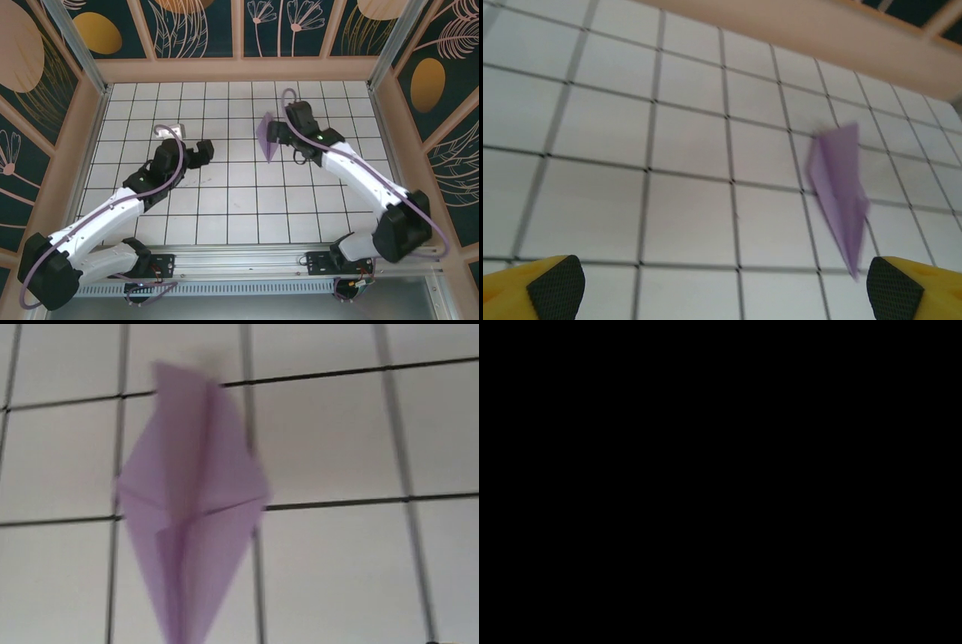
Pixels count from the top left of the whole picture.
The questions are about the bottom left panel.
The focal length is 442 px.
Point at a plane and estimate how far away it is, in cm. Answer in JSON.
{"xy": [186, 537], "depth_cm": 29.0}
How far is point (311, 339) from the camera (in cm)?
33.3
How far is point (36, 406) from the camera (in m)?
0.357
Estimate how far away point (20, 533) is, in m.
0.324
